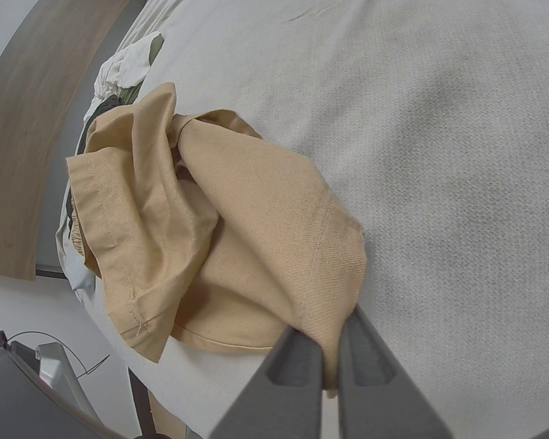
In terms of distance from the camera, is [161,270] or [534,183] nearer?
[534,183]

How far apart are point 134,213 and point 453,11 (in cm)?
26.2

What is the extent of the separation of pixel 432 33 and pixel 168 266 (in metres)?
0.230

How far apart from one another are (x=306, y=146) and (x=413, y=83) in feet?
0.272

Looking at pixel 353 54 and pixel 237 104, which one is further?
pixel 237 104

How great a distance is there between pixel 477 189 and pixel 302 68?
0.518 feet

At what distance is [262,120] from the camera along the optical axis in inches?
7.24

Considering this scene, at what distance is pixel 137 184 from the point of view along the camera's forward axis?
0.156 metres

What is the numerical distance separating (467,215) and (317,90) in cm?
13.2

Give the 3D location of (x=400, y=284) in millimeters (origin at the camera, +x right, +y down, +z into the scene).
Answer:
(63, 36, 109)

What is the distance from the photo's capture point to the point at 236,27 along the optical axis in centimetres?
23.9

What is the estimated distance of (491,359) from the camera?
0.250 feet

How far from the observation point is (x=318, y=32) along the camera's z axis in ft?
0.513

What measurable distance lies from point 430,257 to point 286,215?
76mm

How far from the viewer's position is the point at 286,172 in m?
0.104

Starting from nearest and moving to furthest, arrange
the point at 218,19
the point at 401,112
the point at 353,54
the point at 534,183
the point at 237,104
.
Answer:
1. the point at 534,183
2. the point at 401,112
3. the point at 353,54
4. the point at 237,104
5. the point at 218,19

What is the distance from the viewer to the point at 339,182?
0.445 feet

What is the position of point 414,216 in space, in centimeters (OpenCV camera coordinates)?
(7.2, 0.0, 10.6)

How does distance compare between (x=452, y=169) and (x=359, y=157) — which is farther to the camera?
(x=359, y=157)

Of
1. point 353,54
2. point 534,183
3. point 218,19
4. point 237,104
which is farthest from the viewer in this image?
point 218,19

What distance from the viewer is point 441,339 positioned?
0.093m

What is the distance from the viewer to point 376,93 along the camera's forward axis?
123 mm

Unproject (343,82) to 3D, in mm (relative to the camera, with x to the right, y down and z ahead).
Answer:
(46, -96, 138)
